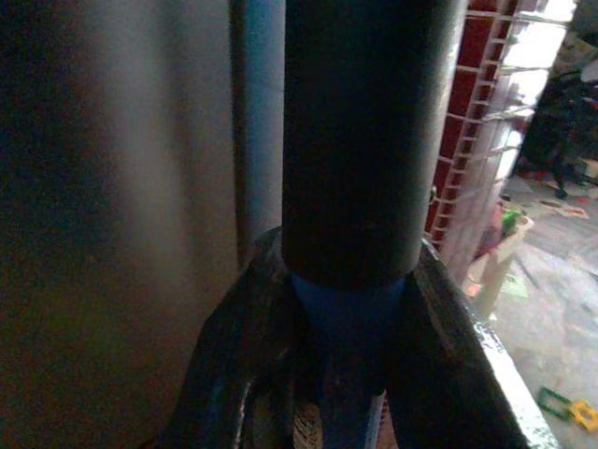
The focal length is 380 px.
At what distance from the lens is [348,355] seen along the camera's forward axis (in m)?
0.070

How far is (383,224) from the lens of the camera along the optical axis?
59mm

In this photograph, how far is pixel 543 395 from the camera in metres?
0.975

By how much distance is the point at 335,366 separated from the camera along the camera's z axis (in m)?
0.071

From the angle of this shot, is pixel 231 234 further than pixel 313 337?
Yes

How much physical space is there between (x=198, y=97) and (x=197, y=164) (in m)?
0.102

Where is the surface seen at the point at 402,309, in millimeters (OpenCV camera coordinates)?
(18, 16, 68)

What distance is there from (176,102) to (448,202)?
0.389 meters

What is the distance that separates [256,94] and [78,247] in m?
0.356

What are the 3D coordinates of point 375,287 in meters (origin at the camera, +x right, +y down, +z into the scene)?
(0.013, 0.011, 0.063)

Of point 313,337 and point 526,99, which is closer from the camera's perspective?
point 313,337

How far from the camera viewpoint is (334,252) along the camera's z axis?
0.199 ft

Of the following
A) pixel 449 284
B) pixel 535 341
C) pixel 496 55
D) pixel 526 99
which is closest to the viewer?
pixel 449 284

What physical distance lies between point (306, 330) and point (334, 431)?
0.096 feet

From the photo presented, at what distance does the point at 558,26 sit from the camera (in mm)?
443

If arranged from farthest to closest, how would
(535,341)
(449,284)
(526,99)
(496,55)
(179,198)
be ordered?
(535,341), (179,198), (526,99), (496,55), (449,284)

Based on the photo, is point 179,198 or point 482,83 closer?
point 482,83

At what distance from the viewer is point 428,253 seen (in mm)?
72

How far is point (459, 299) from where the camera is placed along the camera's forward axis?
64mm

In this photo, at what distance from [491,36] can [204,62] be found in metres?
0.367

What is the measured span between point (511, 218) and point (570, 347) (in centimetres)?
49.4

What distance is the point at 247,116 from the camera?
0.633 metres

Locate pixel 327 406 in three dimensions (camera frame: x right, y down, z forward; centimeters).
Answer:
(0.6, 3.8, 7.7)
